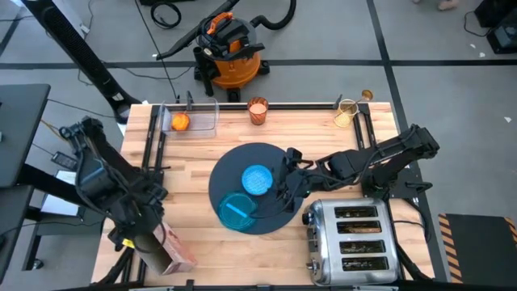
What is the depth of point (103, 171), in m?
0.546
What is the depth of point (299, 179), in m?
0.599
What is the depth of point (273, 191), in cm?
75.1
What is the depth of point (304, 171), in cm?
59.2
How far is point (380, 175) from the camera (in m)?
0.890
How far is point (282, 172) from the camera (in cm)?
66.9
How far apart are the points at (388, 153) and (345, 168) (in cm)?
11.5
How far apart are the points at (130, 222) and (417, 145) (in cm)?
68.0
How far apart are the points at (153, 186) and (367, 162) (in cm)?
57.2
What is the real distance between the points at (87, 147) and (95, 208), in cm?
14.6
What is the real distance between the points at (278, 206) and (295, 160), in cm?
13.9
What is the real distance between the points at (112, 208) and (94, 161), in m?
0.112
